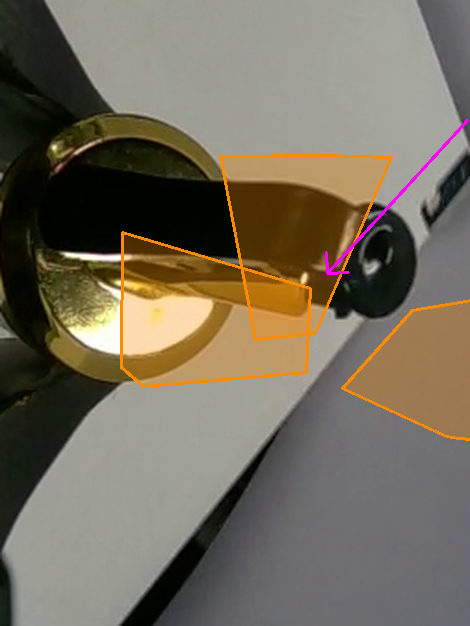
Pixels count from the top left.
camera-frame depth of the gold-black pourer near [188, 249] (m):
0.093
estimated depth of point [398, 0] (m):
0.726
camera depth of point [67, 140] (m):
0.100
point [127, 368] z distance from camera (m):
0.113
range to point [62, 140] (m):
0.100
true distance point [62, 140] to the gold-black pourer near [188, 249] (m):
0.025
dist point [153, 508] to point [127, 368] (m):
0.549
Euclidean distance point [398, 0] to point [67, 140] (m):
0.715
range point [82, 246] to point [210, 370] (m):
0.552
